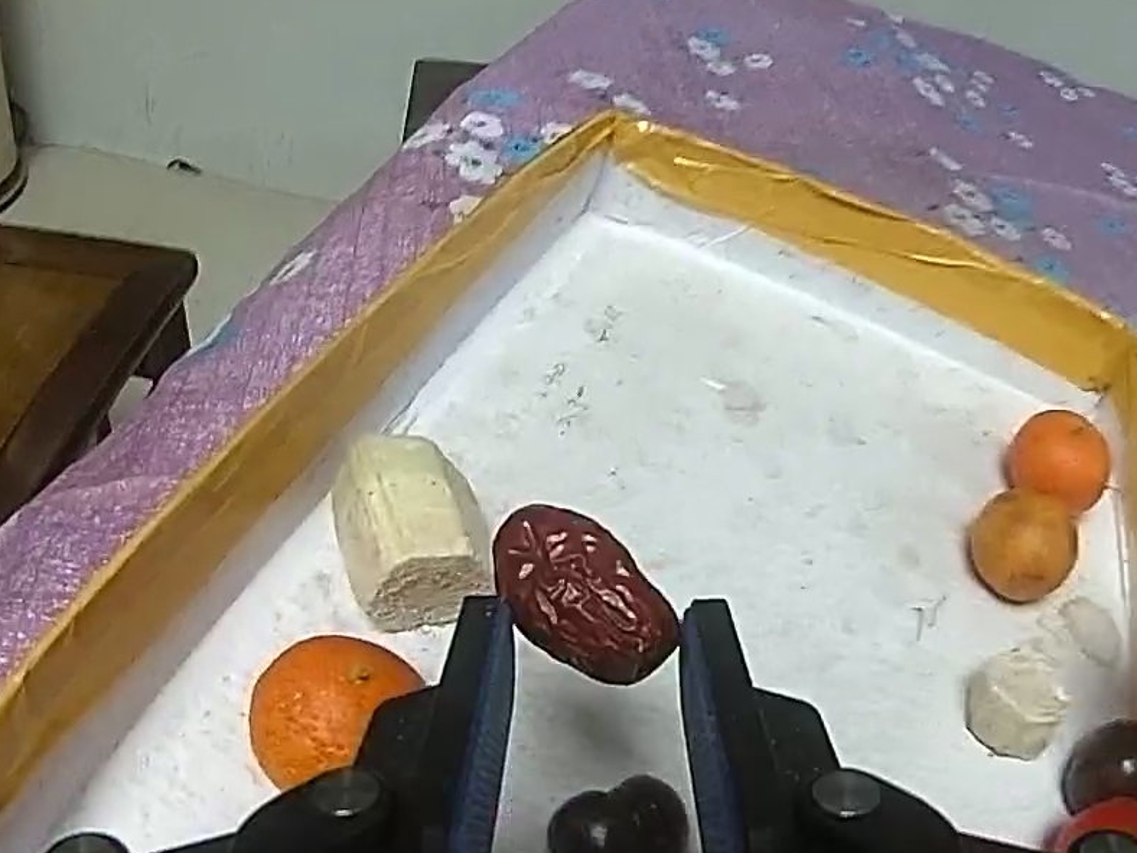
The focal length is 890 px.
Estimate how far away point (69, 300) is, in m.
0.649
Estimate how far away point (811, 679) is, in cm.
19.5
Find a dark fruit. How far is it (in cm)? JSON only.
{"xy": [616, 846], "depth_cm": 14.0}
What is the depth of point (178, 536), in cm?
14.8
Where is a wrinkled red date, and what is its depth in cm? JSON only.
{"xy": [576, 592], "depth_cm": 11.6}
